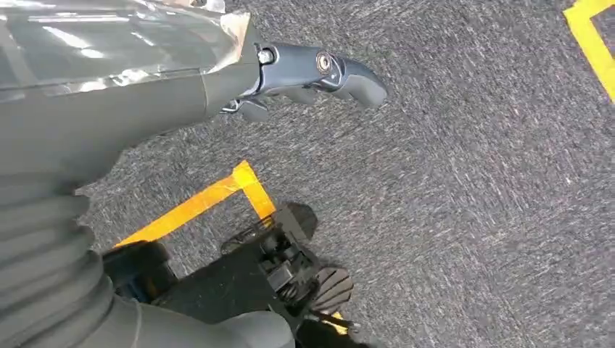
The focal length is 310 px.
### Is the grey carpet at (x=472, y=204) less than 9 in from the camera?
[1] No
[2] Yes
1

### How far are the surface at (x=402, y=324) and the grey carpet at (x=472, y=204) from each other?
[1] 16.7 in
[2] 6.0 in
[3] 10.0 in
3

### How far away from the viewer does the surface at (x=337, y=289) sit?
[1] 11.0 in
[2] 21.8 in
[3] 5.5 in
2

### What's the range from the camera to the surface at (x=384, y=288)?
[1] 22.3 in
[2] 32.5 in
1

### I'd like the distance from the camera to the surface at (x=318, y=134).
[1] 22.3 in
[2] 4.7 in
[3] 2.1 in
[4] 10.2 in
1

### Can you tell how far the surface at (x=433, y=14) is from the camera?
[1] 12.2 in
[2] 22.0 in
2

